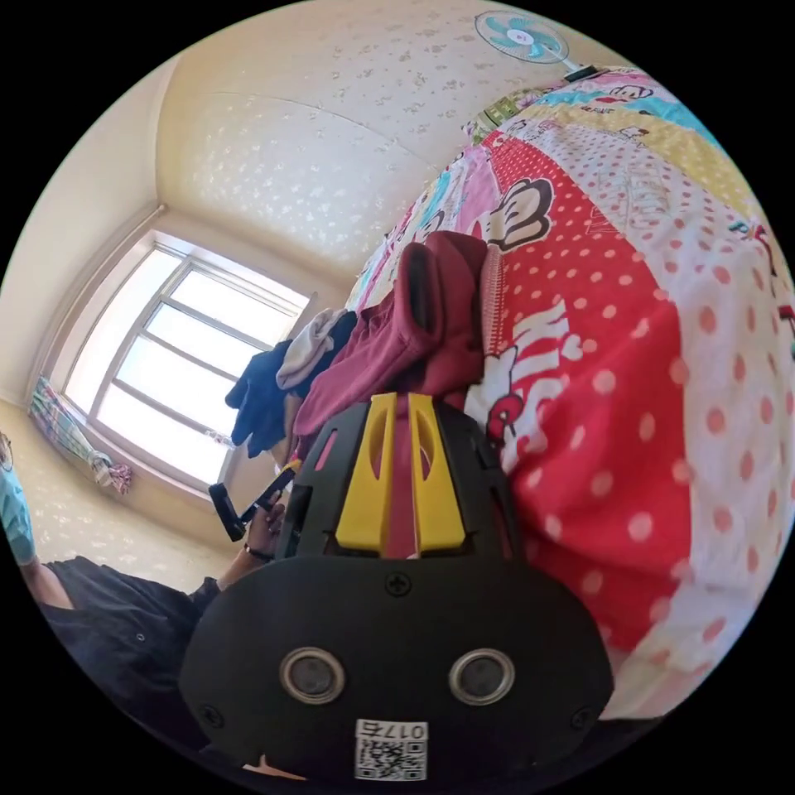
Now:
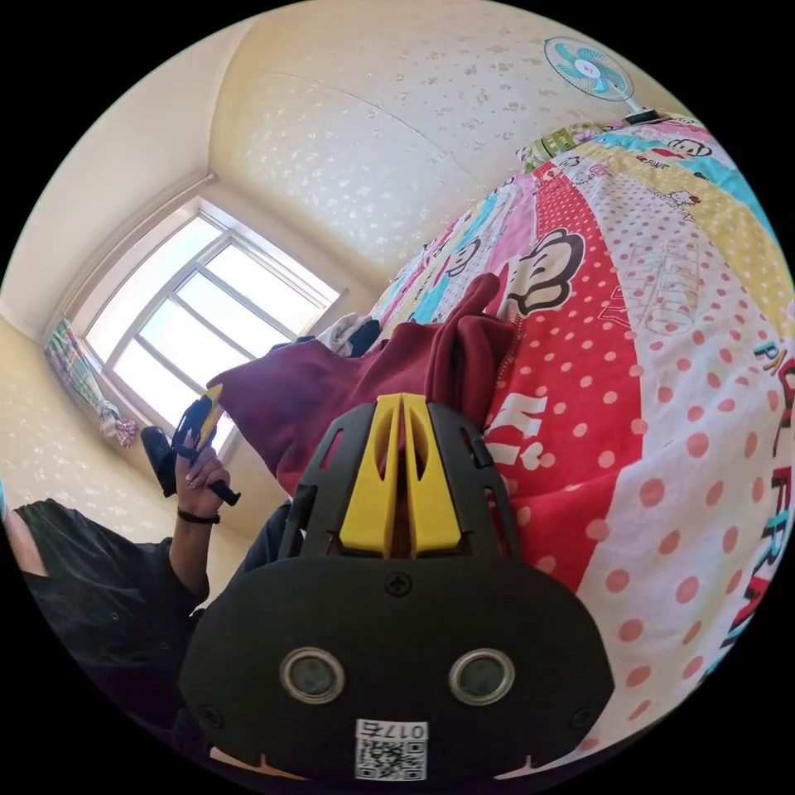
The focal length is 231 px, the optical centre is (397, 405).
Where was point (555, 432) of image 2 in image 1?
[585, 321]
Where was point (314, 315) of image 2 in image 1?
[287, 325]
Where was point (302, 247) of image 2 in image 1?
[264, 259]
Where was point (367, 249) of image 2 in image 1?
[329, 249]
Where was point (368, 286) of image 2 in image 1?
[336, 286]
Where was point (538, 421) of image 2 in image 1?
[565, 320]
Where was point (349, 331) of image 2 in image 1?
[327, 326]
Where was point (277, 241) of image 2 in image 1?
[238, 257]
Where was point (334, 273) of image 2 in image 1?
[300, 279]
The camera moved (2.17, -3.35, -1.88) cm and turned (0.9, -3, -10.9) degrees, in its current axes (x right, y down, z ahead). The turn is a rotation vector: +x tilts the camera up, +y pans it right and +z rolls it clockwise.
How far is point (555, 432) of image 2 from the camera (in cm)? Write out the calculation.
In image 1: (585, 321)
Lens distortion: too large to triangulate
Depth by eye ≈ 9.9 cm
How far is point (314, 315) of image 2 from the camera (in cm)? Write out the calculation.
In image 1: (287, 325)
Lens distortion: too large to triangulate
Depth by eye ≈ 191.8 cm
